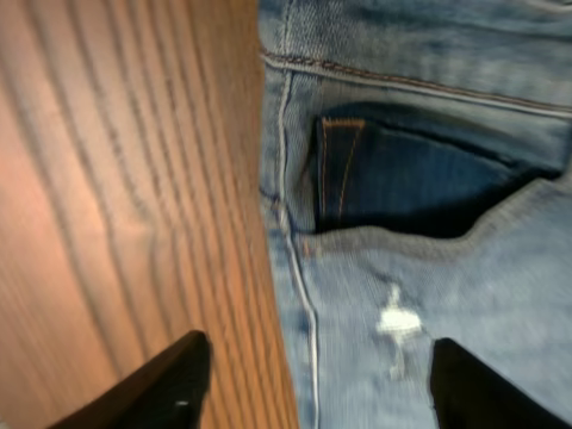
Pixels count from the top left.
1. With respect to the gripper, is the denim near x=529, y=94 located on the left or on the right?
right
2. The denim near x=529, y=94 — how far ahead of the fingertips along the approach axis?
about 63 millimeters
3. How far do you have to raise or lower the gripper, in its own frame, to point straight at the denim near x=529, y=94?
up: 52 millimeters
